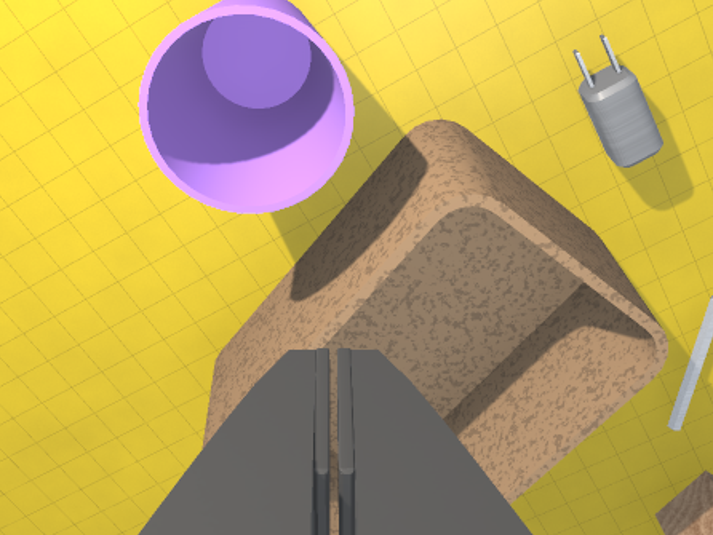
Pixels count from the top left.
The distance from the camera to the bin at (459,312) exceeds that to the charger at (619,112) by 7.0 cm.
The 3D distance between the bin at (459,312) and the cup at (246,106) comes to 15.3 cm.
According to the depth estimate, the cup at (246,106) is 40.2 cm from the camera.
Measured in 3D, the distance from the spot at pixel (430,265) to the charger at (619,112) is 11.7 cm.
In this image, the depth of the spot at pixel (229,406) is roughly 40.3 cm.
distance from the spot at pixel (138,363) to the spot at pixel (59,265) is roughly 6.7 cm
